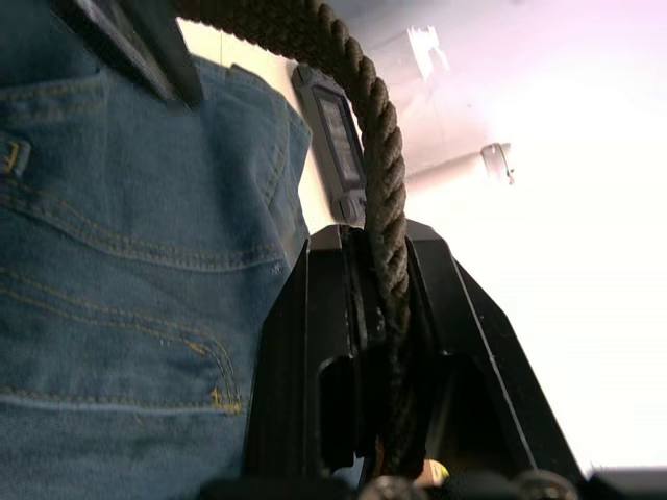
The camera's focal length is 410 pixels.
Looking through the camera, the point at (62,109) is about 18 cm away.
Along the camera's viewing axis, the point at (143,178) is 23 cm out.
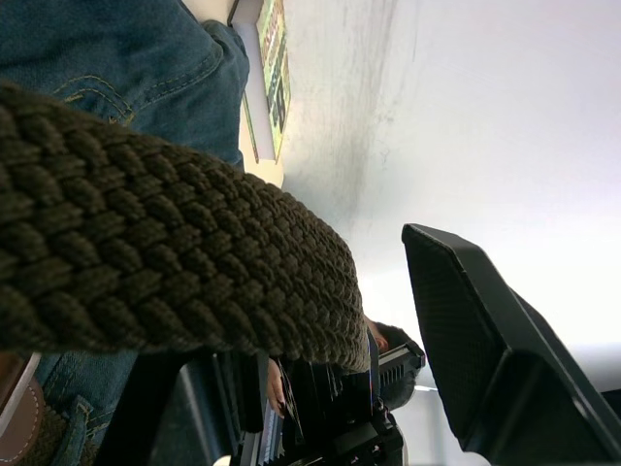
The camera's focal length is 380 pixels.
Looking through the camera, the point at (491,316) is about 6 cm away.
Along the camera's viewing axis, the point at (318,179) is 86 cm out.
